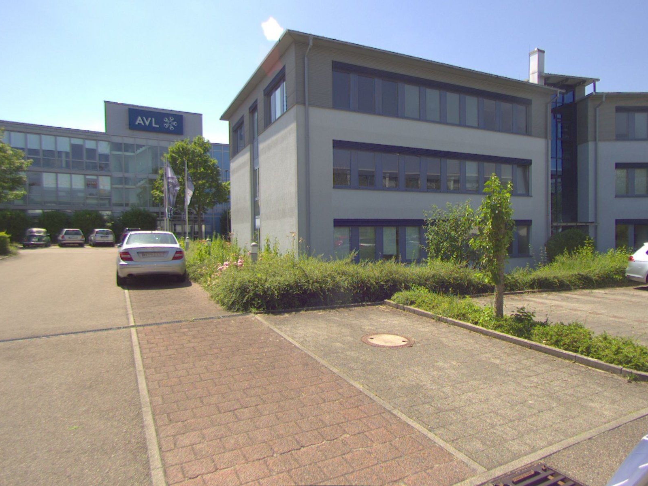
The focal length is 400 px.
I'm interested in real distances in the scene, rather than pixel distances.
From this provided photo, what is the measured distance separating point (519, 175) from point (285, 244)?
13.4 meters

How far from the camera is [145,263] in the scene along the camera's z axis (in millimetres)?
10441

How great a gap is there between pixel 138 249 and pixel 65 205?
37757 mm

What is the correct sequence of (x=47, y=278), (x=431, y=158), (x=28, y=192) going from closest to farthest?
(x=47, y=278)
(x=431, y=158)
(x=28, y=192)

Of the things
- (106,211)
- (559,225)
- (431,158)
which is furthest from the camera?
(106,211)

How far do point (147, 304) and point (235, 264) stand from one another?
2.37m

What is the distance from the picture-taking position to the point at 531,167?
72.0ft

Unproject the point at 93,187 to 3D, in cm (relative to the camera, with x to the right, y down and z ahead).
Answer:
(-2417, -561, 4278)

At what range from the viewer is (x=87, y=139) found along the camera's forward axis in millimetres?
42590

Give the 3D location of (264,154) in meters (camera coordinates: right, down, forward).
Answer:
(-3.00, -4.29, 20.36)

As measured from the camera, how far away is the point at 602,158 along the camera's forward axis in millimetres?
22881

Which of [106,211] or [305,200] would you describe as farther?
[106,211]

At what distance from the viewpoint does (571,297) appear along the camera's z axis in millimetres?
9542

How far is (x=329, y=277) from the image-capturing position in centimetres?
815

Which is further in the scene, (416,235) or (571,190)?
(571,190)

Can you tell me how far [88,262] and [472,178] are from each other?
60.8 ft

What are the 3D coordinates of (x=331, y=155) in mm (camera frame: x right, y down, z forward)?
(332, -3508, 16661)

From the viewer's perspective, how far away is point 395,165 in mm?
18267

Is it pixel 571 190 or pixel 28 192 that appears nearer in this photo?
pixel 571 190

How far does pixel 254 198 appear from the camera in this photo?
23.1 m

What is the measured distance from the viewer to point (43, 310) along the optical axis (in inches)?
294

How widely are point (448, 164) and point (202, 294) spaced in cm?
1447

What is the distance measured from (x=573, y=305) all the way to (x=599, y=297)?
1.84m
